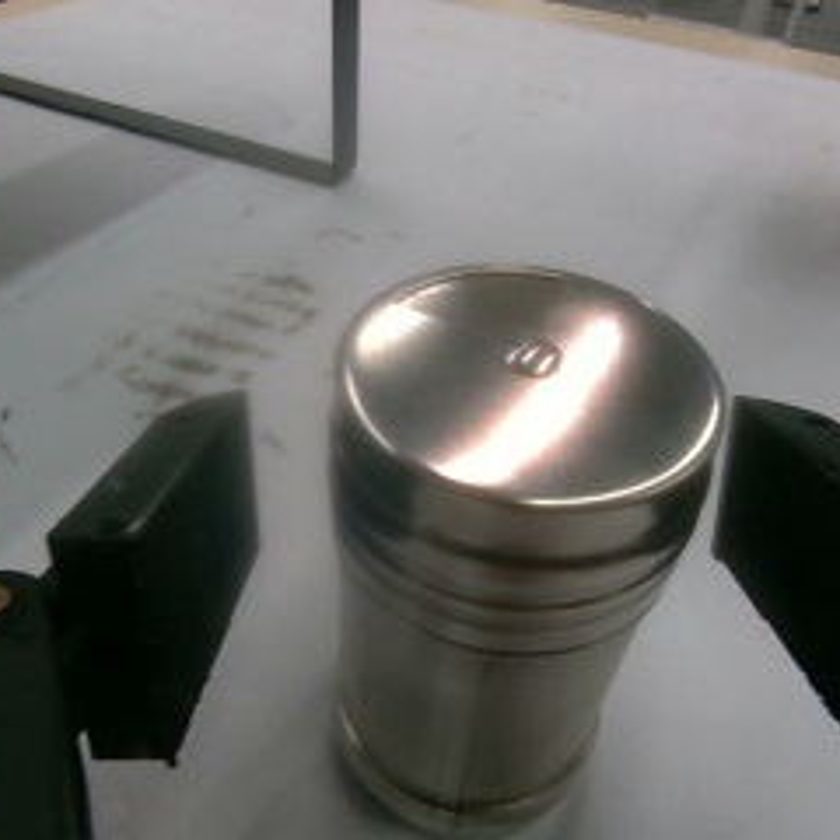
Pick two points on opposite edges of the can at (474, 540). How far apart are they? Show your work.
True size ≈ 3.5 cm
Endpoints: (341, 540), (687, 540)
Size in pixels = 687 - 341 = 346 px
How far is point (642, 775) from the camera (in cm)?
12.6
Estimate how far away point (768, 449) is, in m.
0.09
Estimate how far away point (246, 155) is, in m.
0.28
